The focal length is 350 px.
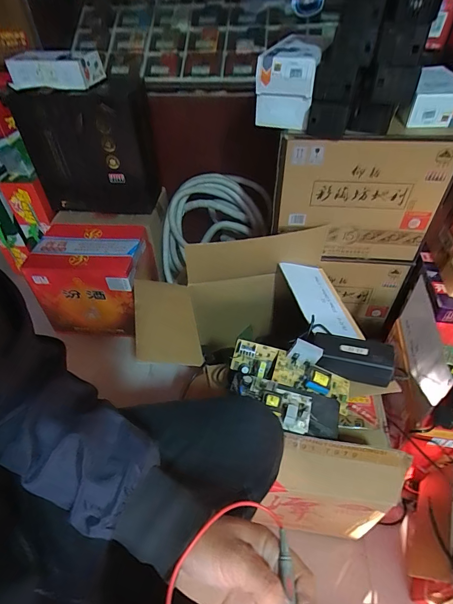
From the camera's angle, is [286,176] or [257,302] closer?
[286,176]

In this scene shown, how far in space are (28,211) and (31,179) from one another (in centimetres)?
10.4

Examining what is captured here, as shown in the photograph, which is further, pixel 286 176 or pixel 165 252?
pixel 165 252

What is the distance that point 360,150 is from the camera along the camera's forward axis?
0.762 m

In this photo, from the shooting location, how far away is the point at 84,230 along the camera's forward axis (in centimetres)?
110.7

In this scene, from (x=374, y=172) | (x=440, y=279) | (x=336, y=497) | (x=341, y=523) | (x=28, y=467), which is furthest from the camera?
(x=440, y=279)

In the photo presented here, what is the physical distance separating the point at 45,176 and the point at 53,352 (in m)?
0.957

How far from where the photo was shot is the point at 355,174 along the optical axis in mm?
799

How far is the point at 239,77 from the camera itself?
1043 millimetres

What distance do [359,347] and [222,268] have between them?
40.4 cm

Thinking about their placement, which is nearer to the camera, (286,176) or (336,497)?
(336,497)

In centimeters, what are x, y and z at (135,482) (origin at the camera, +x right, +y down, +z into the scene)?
(-8.3, 16.5, 30.5)

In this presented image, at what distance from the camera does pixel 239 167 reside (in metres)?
1.247

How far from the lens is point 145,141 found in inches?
41.47

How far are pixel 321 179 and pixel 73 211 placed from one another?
819 mm

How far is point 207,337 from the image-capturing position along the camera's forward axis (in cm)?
110.3

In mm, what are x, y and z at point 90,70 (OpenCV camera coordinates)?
(-366, -617, 976)

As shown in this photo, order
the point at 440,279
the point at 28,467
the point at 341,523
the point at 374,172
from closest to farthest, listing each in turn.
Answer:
1. the point at 28,467
2. the point at 341,523
3. the point at 374,172
4. the point at 440,279

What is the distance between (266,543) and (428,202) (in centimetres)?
81.3

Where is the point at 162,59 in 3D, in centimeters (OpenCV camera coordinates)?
(-19.2, -71.3, 108.5)

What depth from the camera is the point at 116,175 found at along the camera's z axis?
3.555ft

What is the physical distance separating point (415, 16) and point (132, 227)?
0.834 meters

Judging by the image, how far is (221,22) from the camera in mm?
1115
